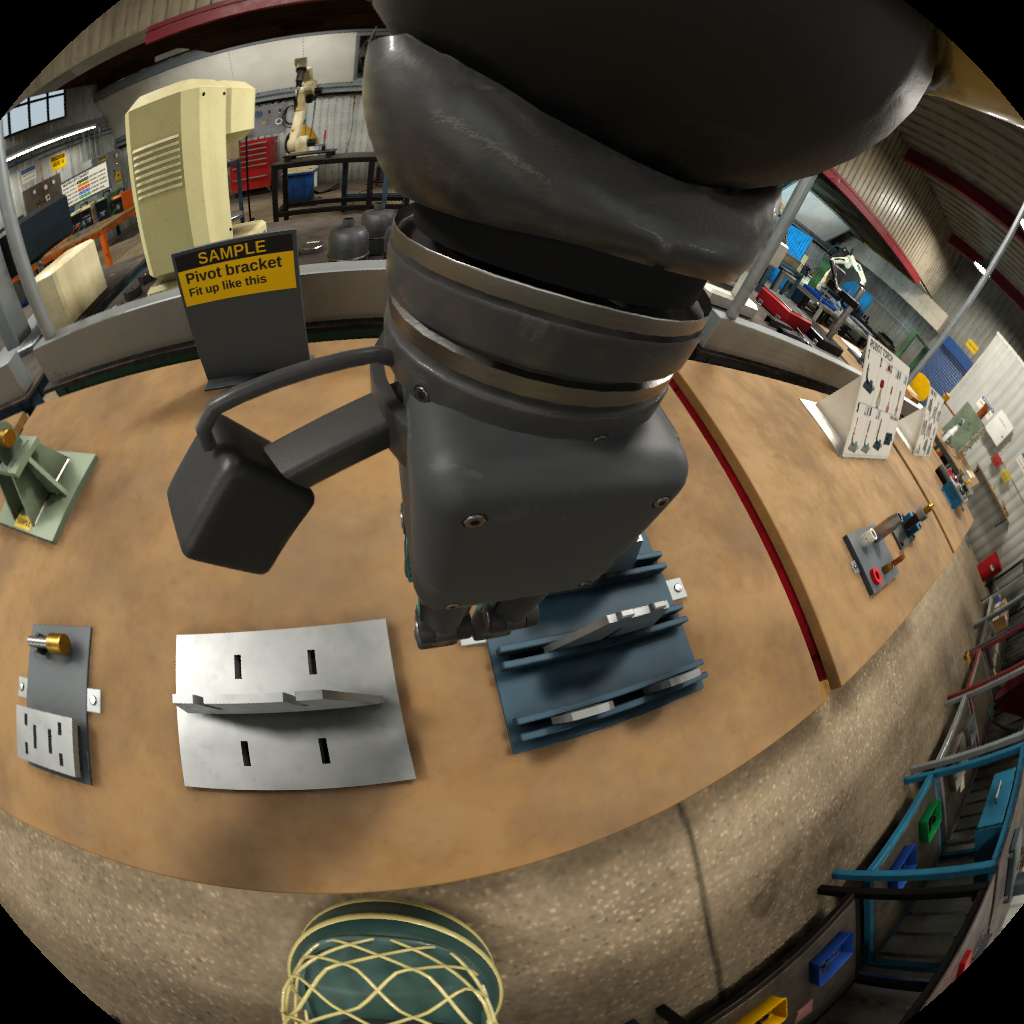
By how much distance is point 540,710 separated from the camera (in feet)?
0.954

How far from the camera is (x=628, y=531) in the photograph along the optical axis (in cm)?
8.3

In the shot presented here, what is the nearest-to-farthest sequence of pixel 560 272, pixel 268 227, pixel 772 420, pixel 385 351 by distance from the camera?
1. pixel 560 272
2. pixel 385 351
3. pixel 772 420
4. pixel 268 227

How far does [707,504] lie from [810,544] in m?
0.220

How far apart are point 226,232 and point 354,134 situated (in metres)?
6.461

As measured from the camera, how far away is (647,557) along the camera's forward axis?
0.376 metres

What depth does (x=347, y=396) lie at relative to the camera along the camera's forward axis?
1.439ft

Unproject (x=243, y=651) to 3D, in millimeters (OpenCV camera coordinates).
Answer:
(-221, 115, 252)

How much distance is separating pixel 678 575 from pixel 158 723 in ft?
1.768

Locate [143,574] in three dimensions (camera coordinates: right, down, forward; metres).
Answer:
(-0.368, 0.062, 0.261)

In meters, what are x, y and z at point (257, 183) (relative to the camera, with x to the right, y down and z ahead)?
(-3.895, -5.027, 3.490)

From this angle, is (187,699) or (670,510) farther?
(670,510)

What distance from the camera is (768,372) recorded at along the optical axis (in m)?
0.859

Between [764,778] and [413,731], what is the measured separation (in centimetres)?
155.6

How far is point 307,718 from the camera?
24.0 cm

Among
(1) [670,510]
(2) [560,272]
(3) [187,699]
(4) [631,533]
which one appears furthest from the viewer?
(1) [670,510]

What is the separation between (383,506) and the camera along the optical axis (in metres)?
0.368

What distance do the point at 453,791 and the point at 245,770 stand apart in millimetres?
166

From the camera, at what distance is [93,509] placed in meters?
0.269

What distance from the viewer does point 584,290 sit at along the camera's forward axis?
0.045 m

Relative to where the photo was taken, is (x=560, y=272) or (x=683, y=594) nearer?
(x=560, y=272)

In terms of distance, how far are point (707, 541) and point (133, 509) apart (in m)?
0.682
